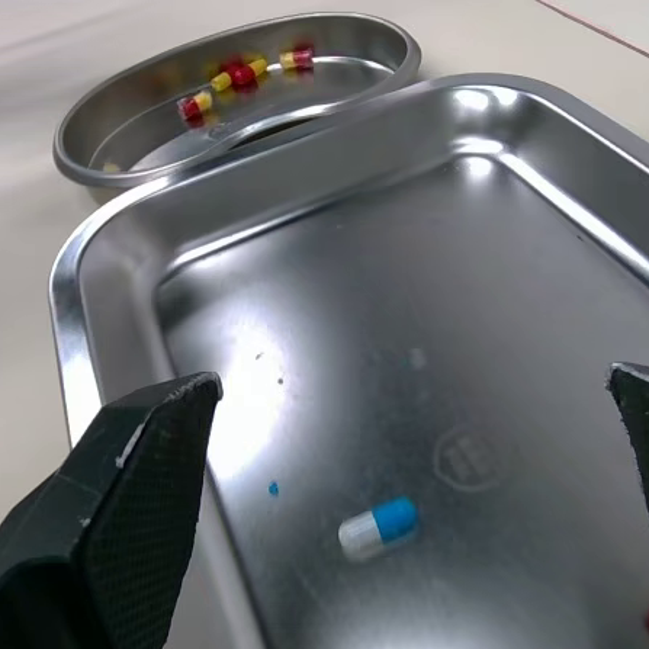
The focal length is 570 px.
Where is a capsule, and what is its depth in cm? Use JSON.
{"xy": [391, 521], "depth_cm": 14.6}
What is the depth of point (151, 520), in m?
0.071
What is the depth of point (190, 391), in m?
0.086
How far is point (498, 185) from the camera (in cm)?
22.9
